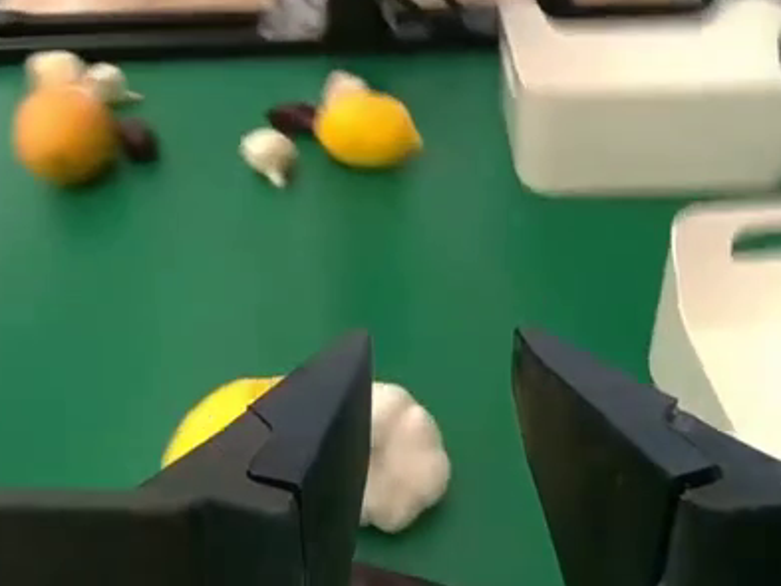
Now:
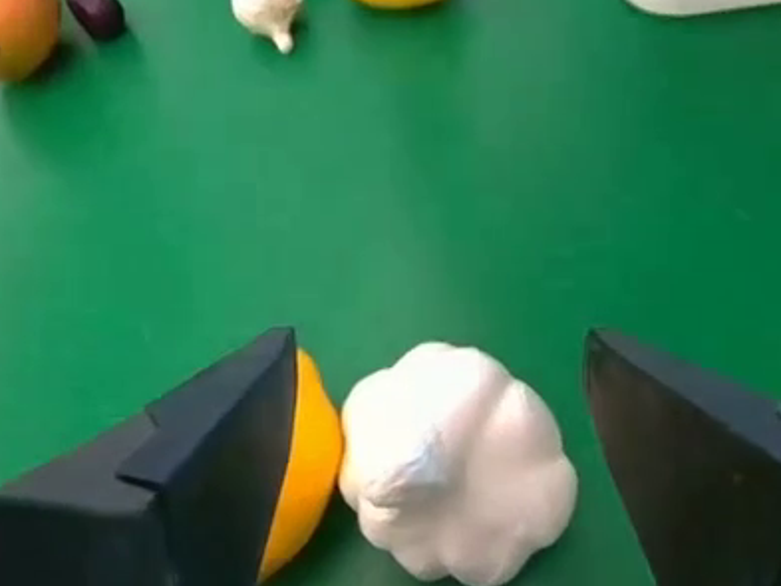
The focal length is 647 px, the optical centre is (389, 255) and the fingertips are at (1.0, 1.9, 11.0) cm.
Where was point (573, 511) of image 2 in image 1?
[448, 482]
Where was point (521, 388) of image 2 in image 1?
[419, 407]
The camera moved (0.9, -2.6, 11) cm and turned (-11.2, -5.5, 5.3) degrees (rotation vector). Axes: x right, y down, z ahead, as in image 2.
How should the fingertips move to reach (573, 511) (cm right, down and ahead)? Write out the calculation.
Match in image 1: (448, 482)
Lens distortion: small
Without the rotation = (448, 482) rotated by (11.2, 5.5, -5.3) degrees = (522, 341)
Parallax in y = 341 - 511 = -170 px
Pixels from centre = 341 - 255 = 86 px
Depth = (focal length * move down - pixels from centre * move ahead) / parallax = (647 * (-2.6) - 86 * 11) / (-170) = (-1682.2 - 946) / (-170) = -2628.2 / (-170) = 15.5 cm
Right of the camera = (x - centre x) * depth / focal length = (573 - 389) * 15.5 / 647 = 4.4 cm
Down from the camera = (y - centre y) * depth / focal length = (511 - 255) * 15.5 / 647 = 6.1 cm
From the fingertips = (right, down, depth) - fingertips = (4.4, 6.1, 15.5) - (1.0, 1.9, 11.0) = (3.4, 4.2, 4.5) cm
Between the fingers? no
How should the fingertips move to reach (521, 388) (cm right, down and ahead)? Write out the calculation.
Match in image 1: (419, 407)
Lens distortion: small
Without the rotation = (419, 407) rotated by (11.2, 5.5, -5.3) degrees = (488, 273)
Parallax in y = 273 - 388 = -115 px
Pixels from centre = 273 - 255 = 18 px
Depth = (focal length * move down - pixels from centre * move ahead) / parallax = (647 * (-2.6) - 18 * 11) / (-115) = (-1682.2 - 198) / (-115) = -1880.2 / (-115) = 16.3 cm
Right of the camera = (x - centre x) * depth / focal length = (521 - 389) * 16.3 / 647 = 3.3 cm
Down from the camera = (y - centre y) * depth / focal length = (388 - 255) * 16.3 / 647 = 3.4 cm
From the fingertips = (right, down, depth) - fingertips = (3.3, 3.4, 16.3) - (1.0, 1.9, 11.0) = (2.3, 1.5, 5.3) cm
Between the fingers? no
